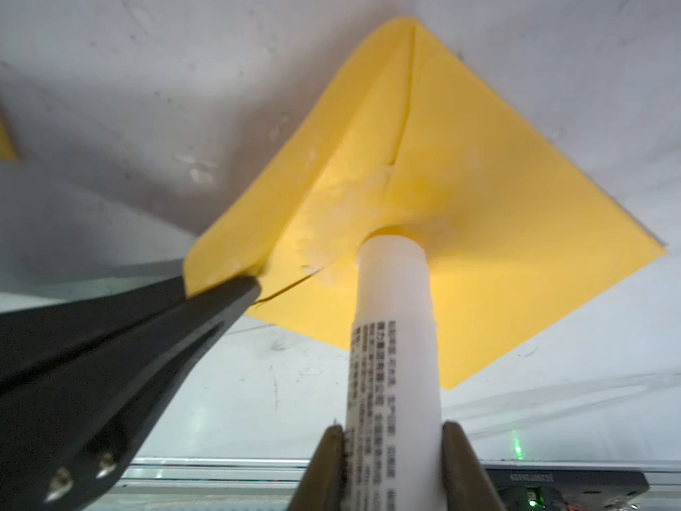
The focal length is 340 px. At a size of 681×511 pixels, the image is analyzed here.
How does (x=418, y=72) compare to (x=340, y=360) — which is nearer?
(x=418, y=72)

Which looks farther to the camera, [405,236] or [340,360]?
[340,360]

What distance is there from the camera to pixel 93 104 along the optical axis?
0.092 metres

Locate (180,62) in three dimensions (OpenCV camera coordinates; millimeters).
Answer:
(-35, -41, 83)

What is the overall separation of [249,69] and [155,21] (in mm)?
19

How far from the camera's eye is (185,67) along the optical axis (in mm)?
83

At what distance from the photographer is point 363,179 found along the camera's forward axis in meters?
0.096

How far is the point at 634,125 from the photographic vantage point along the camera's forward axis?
7.9 centimetres

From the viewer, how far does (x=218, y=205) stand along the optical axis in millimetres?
110

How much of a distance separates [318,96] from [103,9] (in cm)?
4.5

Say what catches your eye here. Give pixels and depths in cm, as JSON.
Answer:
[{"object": "yellow envelope", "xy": [516, 245], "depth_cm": 10.8}]

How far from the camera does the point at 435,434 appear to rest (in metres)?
0.081

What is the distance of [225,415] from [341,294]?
117mm

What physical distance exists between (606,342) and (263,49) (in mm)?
169

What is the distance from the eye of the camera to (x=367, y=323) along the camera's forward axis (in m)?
0.094

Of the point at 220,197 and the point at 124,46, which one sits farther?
the point at 220,197

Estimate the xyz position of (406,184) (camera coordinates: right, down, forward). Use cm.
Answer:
(1.9, -1.9, 9.7)

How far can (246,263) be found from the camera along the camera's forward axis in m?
0.114
